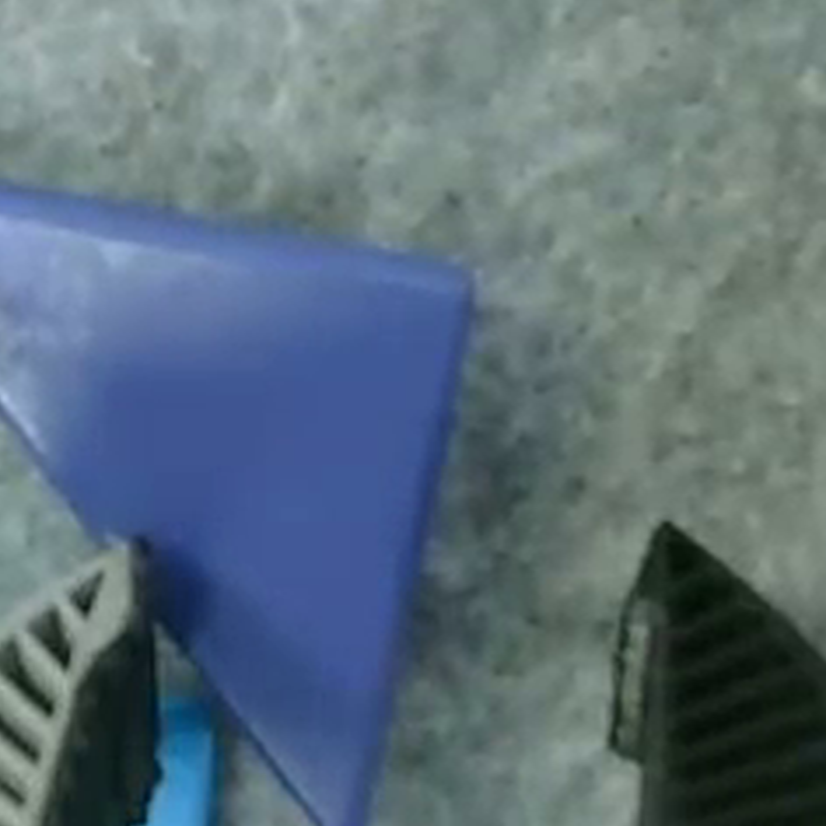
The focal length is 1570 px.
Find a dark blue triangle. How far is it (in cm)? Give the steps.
Pixel: (222, 393)
Opposite edges: (77, 515), (412, 255)
Size in pixels = √((412 - 77)² + (515 - 255)²) = 424 px
Actual size ≈ 2.9 cm
Depth = focal length · actual size / size in pixels = 1570 · 2.9 / 424 = 10.7 cm
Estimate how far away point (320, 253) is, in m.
0.106
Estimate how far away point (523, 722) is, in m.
0.121
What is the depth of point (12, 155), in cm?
11.1
